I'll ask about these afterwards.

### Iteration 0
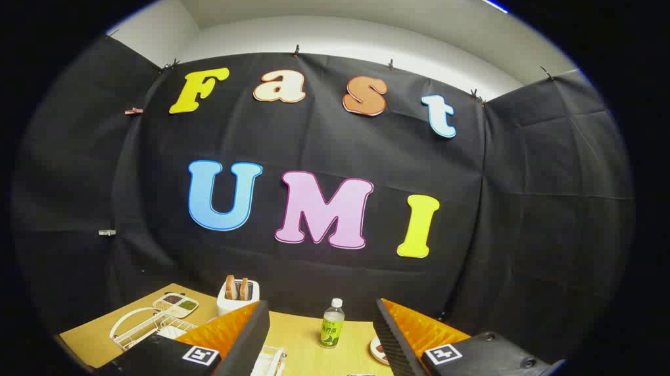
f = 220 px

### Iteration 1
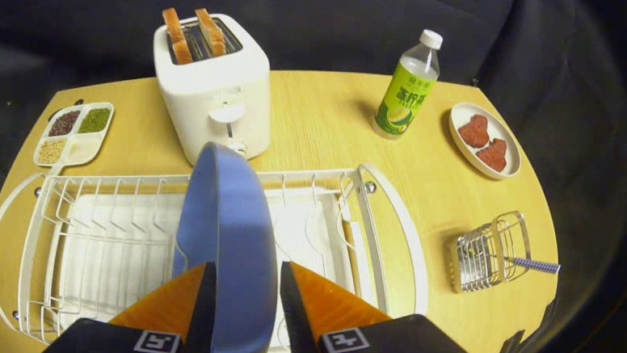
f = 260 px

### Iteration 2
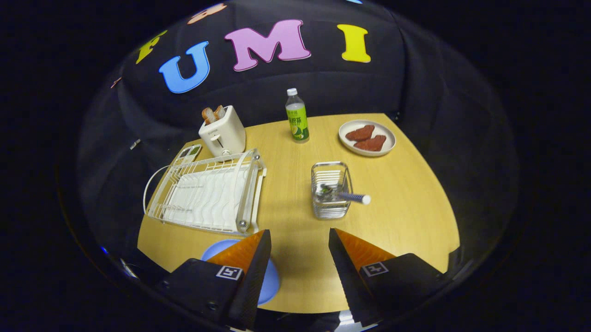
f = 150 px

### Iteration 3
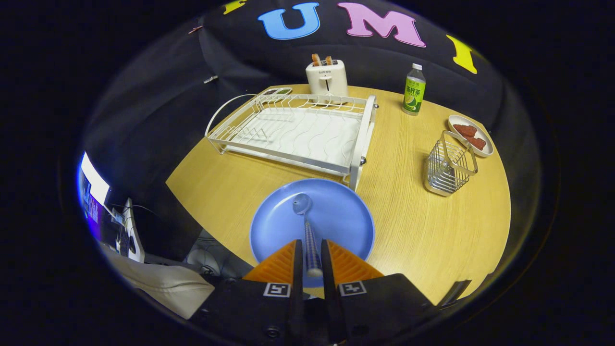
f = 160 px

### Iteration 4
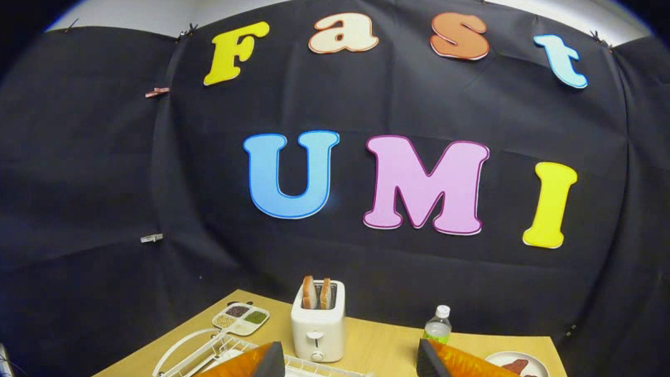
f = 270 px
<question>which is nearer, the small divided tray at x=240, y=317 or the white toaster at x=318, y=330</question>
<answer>The white toaster</answer>
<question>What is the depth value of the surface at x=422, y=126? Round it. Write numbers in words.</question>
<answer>Seventy-three centimetres</answer>
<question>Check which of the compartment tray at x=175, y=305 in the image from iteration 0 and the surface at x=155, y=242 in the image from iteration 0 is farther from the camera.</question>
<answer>The surface at x=155, y=242 in the image from iteration 0</answer>
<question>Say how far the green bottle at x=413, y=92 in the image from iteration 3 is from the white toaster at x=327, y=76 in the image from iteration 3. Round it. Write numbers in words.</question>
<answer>Twenty-six centimetres</answer>
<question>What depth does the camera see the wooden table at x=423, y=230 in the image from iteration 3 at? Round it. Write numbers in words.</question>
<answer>Twenty-one centimetres</answer>
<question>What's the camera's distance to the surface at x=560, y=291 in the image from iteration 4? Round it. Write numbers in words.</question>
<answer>Sixty-two centimetres</answer>
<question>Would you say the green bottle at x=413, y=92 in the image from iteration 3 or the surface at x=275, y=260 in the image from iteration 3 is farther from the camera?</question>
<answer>The green bottle at x=413, y=92 in the image from iteration 3</answer>
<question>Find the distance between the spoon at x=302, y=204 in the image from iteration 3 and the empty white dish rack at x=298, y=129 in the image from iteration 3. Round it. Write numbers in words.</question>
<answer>Twenty-six centimetres</answer>
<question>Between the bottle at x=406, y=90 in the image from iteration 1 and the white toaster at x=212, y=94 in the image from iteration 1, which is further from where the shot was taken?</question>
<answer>The bottle</answer>
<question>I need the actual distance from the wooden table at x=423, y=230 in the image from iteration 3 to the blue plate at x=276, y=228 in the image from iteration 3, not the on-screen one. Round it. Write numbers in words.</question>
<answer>Twenty-five centimetres</answer>
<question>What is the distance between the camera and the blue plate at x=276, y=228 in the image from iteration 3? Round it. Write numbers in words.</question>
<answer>Twenty-four centimetres</answer>
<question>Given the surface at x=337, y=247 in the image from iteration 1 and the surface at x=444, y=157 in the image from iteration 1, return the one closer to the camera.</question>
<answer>The surface at x=337, y=247 in the image from iteration 1</answer>
